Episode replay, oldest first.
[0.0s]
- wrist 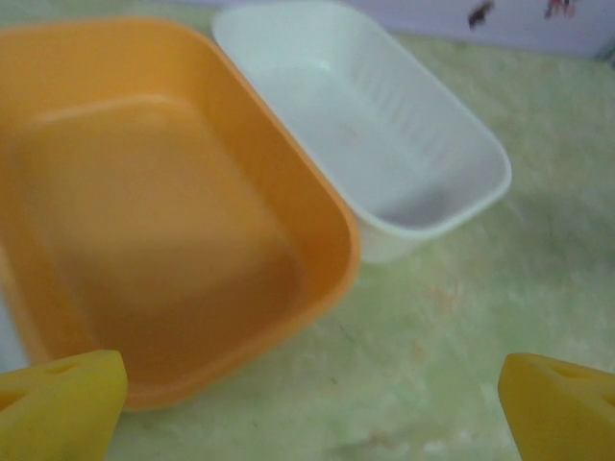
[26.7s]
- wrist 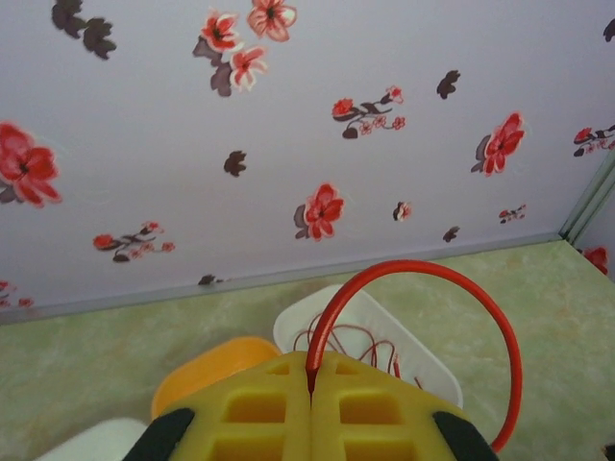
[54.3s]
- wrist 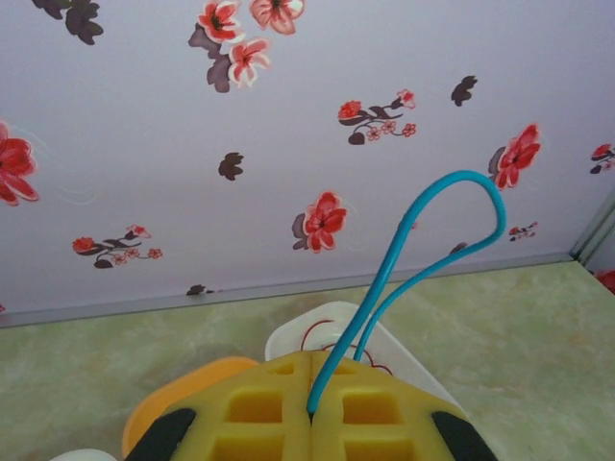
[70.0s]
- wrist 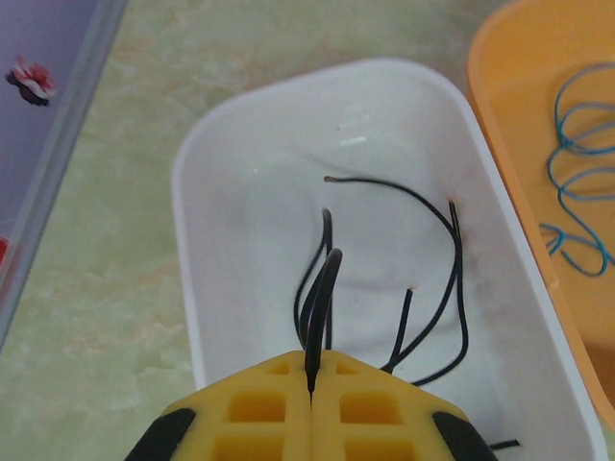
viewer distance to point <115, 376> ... 9.7 inches
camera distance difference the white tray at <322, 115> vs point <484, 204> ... 1.8 inches
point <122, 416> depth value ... 9.4 inches
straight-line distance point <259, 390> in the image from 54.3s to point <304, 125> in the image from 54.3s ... 17.8 inches
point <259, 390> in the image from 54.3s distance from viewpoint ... 2.8 inches
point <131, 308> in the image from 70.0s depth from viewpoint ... 10.1 inches
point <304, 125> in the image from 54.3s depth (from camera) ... 19.3 inches
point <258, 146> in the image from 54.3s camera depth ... 19.4 inches
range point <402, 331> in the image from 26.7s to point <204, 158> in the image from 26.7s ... 14.5 inches
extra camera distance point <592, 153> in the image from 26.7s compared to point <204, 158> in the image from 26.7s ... 7.7 inches
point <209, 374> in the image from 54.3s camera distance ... 17.4 inches
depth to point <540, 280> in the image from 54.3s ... 28.0 inches
